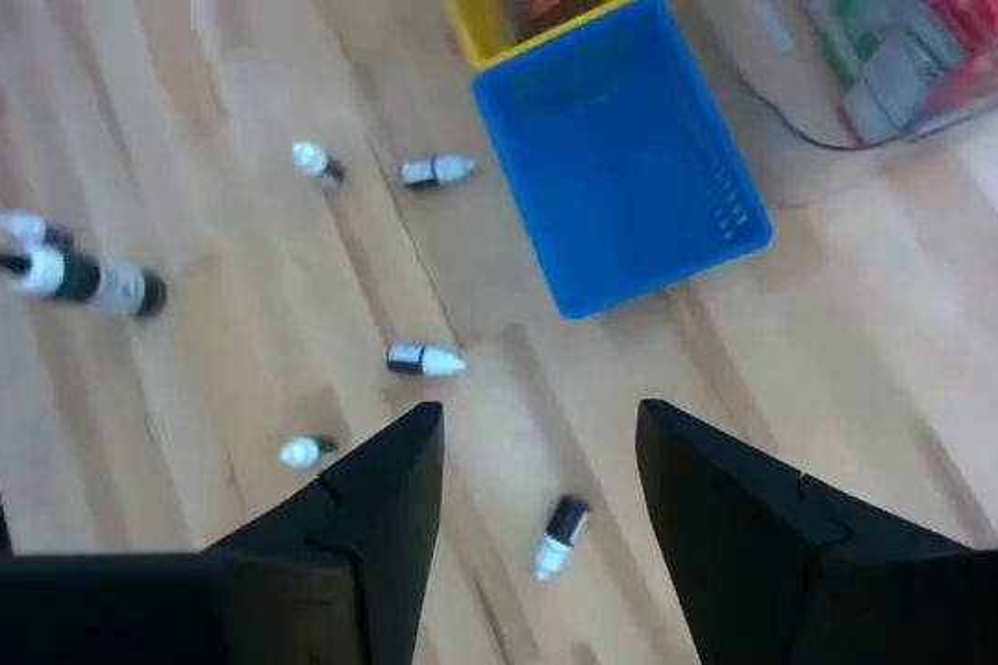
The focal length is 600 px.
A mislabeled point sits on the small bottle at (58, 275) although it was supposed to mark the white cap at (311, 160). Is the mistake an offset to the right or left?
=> left
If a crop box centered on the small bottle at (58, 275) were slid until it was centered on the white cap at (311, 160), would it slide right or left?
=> right
